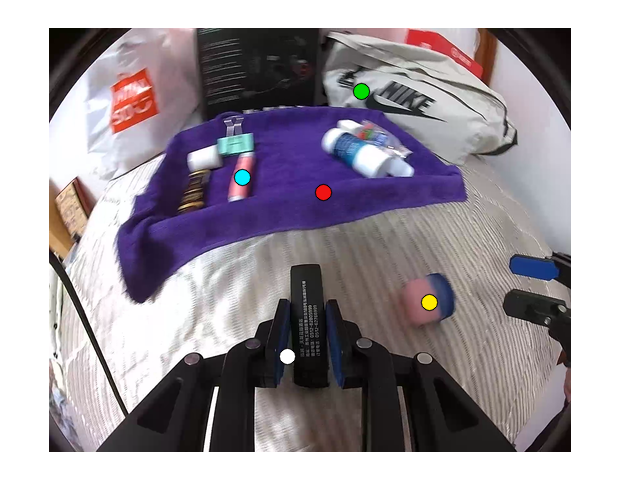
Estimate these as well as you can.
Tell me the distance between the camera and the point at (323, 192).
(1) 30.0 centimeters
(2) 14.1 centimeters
(2)
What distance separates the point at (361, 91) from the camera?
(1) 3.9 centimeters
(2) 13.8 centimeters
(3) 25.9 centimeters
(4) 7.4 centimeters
(3)
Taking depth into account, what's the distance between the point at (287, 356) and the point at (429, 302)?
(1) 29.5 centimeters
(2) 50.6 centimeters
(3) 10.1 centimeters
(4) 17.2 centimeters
(3)
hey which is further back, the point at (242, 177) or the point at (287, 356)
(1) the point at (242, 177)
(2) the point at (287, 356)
(1)
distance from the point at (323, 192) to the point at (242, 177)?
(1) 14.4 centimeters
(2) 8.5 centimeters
(2)
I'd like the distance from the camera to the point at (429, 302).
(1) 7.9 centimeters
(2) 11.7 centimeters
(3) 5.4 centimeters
(2)
